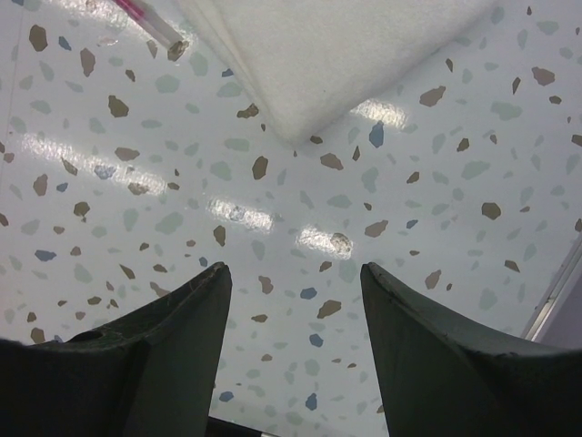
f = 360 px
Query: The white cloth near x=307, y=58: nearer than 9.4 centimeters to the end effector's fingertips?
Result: No.
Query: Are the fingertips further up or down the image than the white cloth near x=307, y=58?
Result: Down.
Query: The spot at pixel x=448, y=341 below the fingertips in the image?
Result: Yes.
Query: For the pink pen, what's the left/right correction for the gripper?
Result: 12.0 centimeters left.
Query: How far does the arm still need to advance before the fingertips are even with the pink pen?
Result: 22.1 centimeters.
